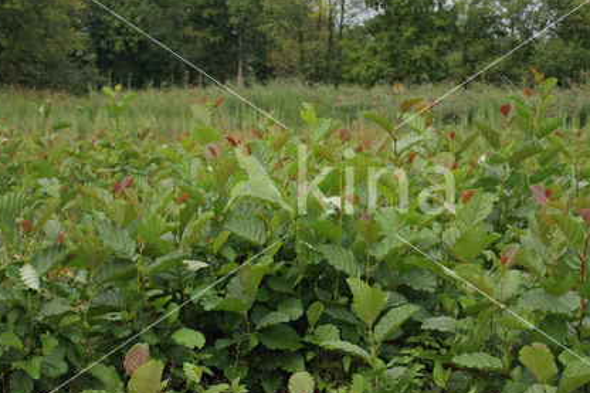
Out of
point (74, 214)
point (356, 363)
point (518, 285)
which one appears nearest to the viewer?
point (518, 285)

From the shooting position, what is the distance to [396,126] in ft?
7.99

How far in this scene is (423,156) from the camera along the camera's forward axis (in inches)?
117

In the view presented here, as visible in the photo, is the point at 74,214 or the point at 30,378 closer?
the point at 30,378

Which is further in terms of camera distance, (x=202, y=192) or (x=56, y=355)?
(x=202, y=192)

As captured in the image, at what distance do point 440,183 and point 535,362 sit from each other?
3.60 ft

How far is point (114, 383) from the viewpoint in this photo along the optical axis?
175 centimetres

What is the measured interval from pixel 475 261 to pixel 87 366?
1.33m

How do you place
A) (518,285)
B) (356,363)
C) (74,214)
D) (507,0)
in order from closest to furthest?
(518,285)
(356,363)
(74,214)
(507,0)

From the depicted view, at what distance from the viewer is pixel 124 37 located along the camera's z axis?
41.4m

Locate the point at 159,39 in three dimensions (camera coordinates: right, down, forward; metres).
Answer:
(-8.93, -10.46, 40.60)

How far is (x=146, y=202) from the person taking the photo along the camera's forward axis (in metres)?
2.52

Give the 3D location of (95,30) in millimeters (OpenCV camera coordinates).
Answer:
(-13759, -11532, 42806)

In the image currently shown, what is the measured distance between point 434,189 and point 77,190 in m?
1.35

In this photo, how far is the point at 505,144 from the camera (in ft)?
10.2

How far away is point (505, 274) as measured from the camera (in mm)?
1605

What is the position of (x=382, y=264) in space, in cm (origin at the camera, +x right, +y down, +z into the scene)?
(30, 23, 203)

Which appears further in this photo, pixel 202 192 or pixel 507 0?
pixel 507 0

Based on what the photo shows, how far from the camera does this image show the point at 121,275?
1.79 meters

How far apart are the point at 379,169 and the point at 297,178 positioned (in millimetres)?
309

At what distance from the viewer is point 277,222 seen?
1990 mm

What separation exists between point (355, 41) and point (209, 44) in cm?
1565

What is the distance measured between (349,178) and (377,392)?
738 mm
